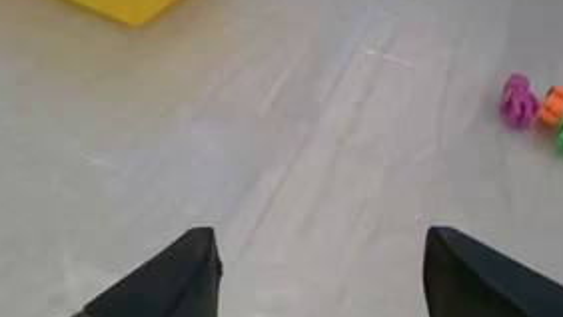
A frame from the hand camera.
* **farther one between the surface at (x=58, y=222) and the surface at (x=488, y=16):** The surface at (x=488, y=16).
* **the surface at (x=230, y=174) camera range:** 11.5 in.
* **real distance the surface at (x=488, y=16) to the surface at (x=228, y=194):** 9.9 in.
